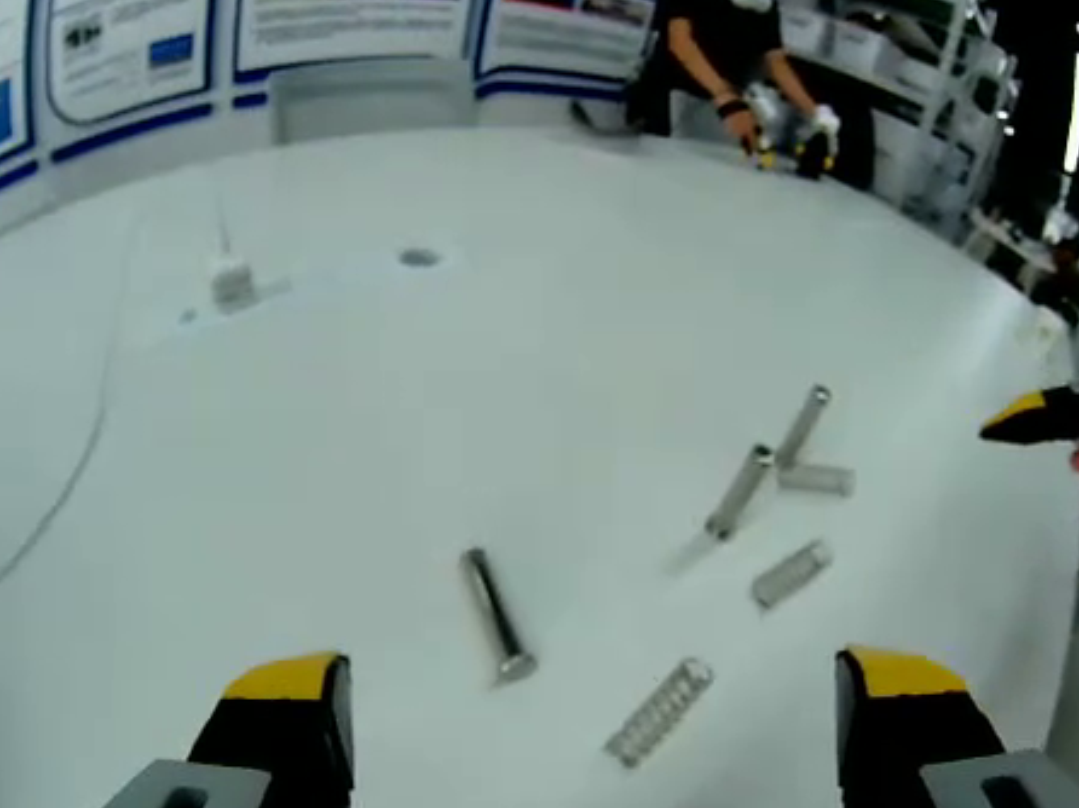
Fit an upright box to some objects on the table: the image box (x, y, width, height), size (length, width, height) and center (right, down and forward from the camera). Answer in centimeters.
metal bolt: [704, 443, 70, 99], [1.4, 0.8, 5.6], [9.3, 4.6, 22.9] cm

